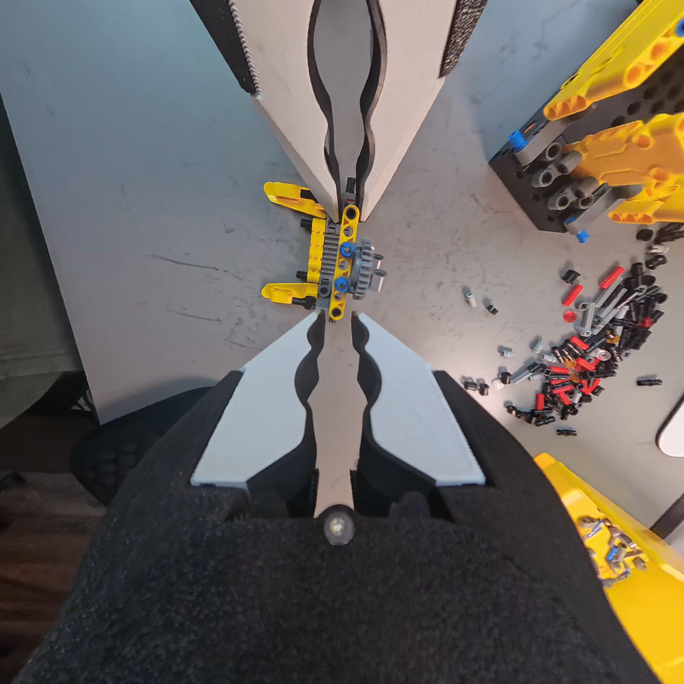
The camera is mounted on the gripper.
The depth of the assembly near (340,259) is 138 mm.
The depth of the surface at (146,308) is 203 mm.
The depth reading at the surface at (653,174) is 115 mm.
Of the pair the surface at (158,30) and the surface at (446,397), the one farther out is the surface at (158,30).
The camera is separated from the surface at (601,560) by 348 mm.
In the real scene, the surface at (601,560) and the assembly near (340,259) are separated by 487 mm, point to point.
